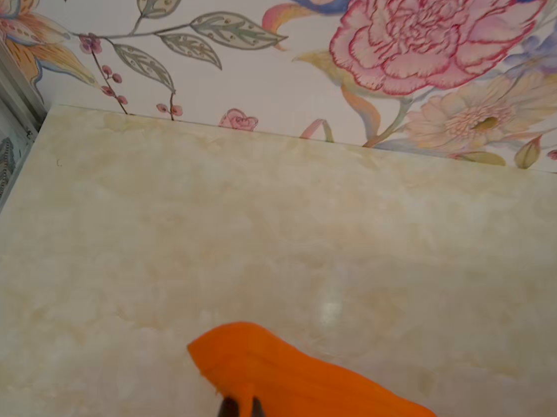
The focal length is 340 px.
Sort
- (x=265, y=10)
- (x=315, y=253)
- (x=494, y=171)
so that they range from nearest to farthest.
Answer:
(x=265, y=10), (x=315, y=253), (x=494, y=171)

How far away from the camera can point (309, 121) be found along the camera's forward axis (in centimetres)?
41.5

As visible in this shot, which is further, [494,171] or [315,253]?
[494,171]

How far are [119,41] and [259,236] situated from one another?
23.9 cm

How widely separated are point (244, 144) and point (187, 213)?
4.44 inches

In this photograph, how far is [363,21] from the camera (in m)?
0.309

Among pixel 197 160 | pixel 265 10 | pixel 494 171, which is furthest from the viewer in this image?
pixel 494 171

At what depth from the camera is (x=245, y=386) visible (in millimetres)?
94

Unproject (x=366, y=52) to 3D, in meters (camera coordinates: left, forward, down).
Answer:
(-0.080, 0.334, -0.136)

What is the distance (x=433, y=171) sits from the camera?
44.4cm

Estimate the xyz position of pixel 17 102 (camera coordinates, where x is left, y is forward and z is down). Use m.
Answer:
(0.316, 0.379, -0.120)

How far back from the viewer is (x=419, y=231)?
404 mm

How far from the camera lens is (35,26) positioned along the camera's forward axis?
0.328m

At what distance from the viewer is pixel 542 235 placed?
42.2 cm

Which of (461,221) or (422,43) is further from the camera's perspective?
(461,221)

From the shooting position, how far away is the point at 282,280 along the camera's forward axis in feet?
1.168

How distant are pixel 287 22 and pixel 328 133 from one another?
0.146m

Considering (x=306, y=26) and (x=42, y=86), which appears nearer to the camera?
(x=306, y=26)

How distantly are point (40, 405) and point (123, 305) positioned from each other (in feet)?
0.344

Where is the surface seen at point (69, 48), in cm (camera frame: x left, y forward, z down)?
(22.6, 34.7, -16.1)

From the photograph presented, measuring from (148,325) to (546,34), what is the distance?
426 millimetres

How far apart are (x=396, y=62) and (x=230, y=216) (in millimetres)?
220

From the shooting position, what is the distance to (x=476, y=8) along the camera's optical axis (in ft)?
0.975
